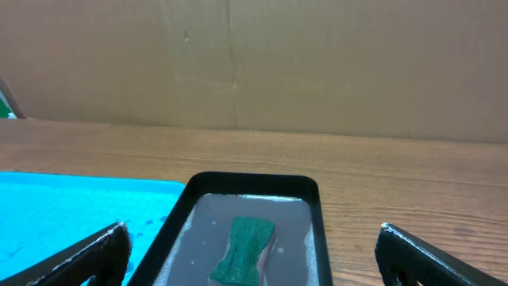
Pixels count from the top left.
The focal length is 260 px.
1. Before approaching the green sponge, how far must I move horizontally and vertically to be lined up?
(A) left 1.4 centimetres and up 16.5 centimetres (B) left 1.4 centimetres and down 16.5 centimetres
B
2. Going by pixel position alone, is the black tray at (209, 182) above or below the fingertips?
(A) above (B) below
A
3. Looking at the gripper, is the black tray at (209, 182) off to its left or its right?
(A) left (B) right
A
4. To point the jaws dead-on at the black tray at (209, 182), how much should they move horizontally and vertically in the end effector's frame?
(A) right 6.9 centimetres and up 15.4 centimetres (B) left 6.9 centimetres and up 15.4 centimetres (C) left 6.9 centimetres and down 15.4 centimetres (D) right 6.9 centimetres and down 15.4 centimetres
C
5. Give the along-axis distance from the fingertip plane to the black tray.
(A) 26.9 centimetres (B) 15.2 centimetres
A
